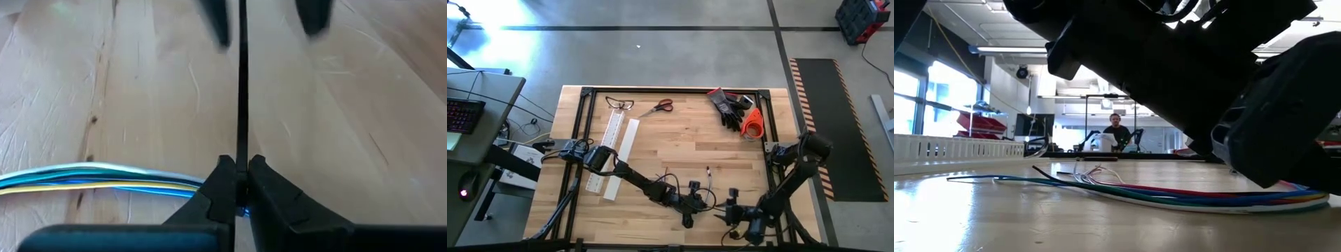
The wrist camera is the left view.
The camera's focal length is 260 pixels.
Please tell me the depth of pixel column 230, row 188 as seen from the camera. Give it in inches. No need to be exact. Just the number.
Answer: 3
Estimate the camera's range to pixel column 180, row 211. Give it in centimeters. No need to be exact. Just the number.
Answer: 6
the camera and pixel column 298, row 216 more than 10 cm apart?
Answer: No.
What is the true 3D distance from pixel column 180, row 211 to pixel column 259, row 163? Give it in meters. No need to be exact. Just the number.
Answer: 0.04
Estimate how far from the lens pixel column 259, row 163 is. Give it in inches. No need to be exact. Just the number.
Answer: 4
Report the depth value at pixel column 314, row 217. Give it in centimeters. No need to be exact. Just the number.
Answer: 6
